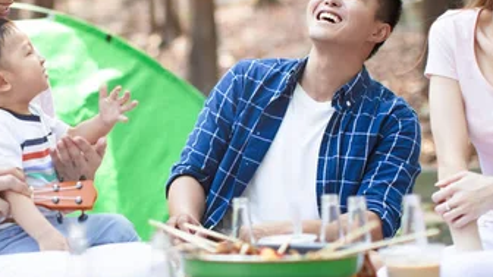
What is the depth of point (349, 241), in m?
2.459
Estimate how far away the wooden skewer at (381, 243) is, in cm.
241.6
